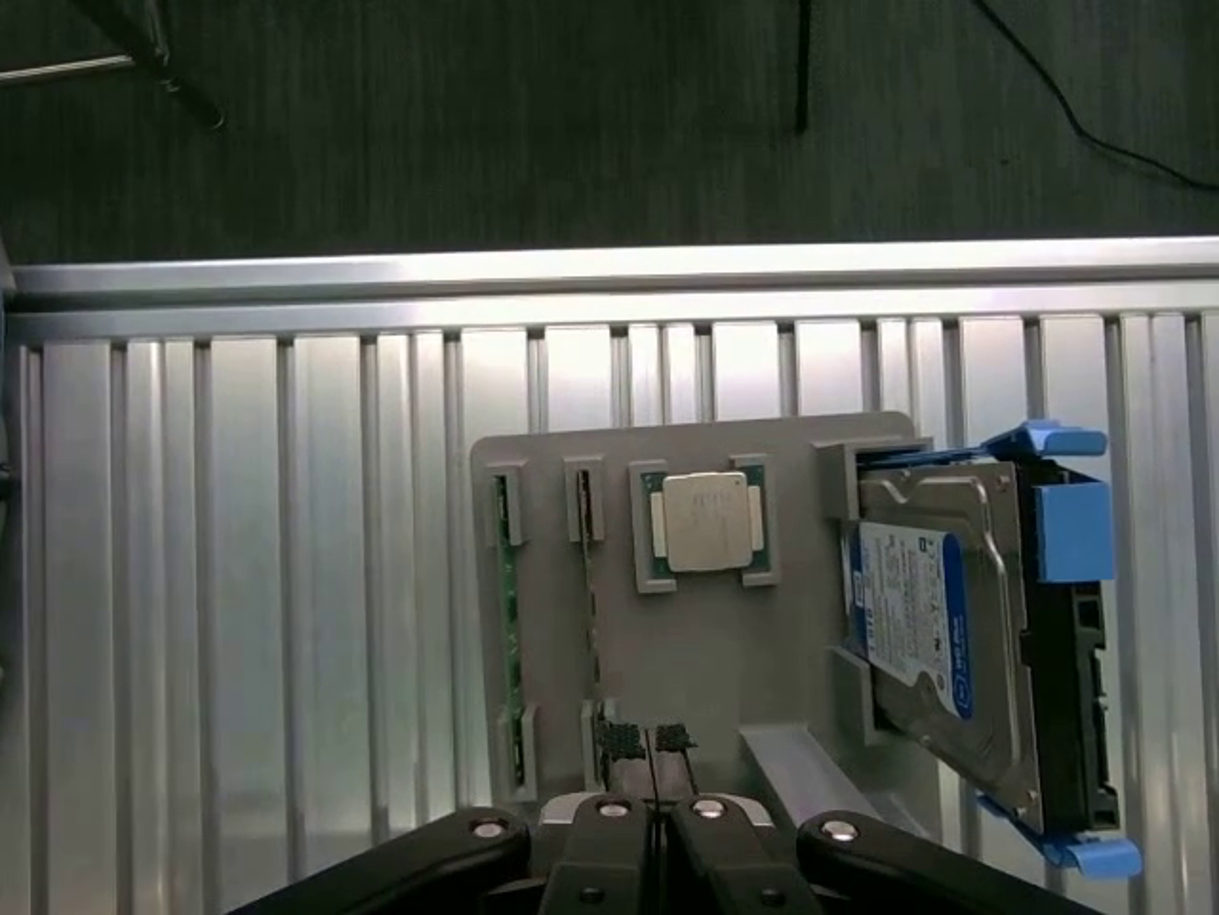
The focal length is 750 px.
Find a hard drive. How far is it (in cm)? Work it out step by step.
Location: (979, 637)
Edge pixels: (970, 463), (986, 794)
Span in pixels = sqrt((986 - 970)^2 + (794 - 463)^2) = 331 px
True span ≈ 10.0 cm
Distance from the camera = focal length * true span / span in pixels = 750 * 10.0 / 331 = 22.7 cm
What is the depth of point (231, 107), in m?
1.21
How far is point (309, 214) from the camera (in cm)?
119.6
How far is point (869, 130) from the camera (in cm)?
124.3
